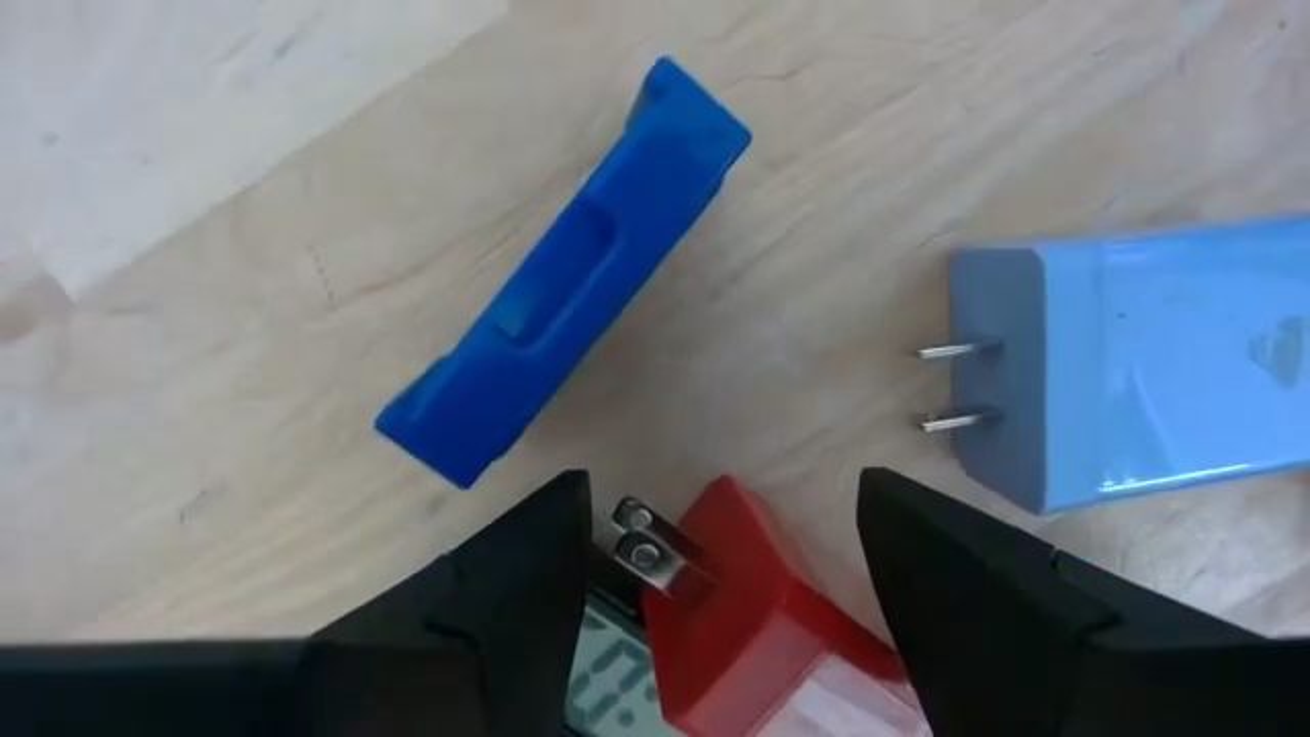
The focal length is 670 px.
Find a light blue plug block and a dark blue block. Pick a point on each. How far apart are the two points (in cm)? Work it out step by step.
Light blue plug block: at (1147, 369), depth ≈ 10.5 cm
Dark blue block: at (563, 269), depth ≈ 8.8 cm
Difference across the image ≈ 9.2 cm
Depth difference = 10.5 - 8.8 = 1.7 cm
Distance = √(difference across the image² + depth difference²) = √(9.2² + 1.7²) = 9.4 cm
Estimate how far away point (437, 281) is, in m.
0.12
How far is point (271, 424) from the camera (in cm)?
11.9
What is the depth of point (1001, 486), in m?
0.12
